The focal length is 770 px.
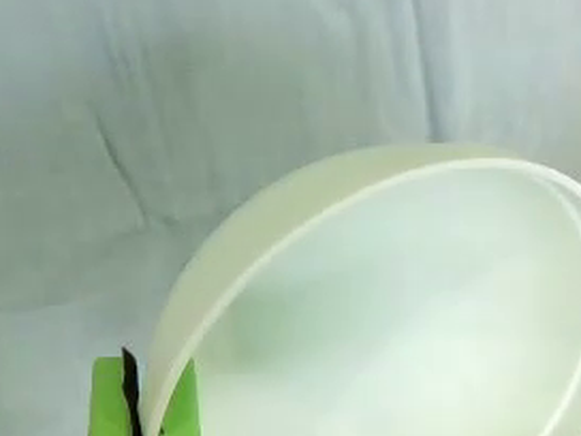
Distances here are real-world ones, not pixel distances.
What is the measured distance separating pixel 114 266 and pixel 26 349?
44 millimetres

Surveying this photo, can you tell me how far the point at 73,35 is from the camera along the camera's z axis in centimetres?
22.7

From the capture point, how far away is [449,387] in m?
0.191

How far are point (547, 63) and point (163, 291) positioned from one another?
0.546 ft

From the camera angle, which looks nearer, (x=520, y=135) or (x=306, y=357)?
(x=306, y=357)

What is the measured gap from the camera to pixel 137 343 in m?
0.268

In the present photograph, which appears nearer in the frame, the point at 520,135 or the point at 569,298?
the point at 569,298

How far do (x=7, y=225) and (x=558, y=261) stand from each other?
168 mm

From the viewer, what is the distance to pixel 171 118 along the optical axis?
24.6 cm

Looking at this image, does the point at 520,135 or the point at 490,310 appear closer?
the point at 490,310

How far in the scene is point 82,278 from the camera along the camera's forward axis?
0.834ft

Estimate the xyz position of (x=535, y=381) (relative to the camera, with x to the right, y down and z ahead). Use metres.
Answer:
(0.062, 0.041, 0.187)

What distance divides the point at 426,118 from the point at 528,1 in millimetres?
60

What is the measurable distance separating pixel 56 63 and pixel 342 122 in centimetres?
9.8

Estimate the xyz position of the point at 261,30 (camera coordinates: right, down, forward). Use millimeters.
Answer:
(-9, -60, 245)

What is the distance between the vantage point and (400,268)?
0.175m

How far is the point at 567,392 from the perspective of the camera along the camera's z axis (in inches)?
7.29

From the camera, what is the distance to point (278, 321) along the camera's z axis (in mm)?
176

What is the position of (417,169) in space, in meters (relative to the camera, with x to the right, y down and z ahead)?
(0.023, -0.008, 0.138)

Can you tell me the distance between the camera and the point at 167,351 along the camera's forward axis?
0.441 feet

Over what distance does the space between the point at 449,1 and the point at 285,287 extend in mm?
140
